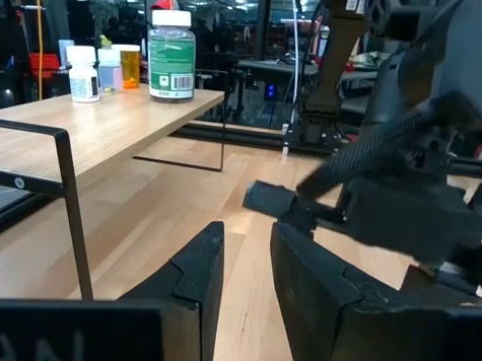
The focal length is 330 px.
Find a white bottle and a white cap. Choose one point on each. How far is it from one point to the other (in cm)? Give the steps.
White bottle: at (81, 55), depth ≈ 43.1 cm
White cap: at (167, 17), depth ≈ 46.0 cm
Offset in the image plane ≈ 12.7 cm
Depth offset = 46.0 − 43.1 = 2.9 cm
Total distance = √(offset in the image plane² + depth offset²) = √(12.7² + 2.9²) = 13.0 cm
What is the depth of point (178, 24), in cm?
46.7
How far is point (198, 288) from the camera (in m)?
0.06
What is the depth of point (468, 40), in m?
0.13
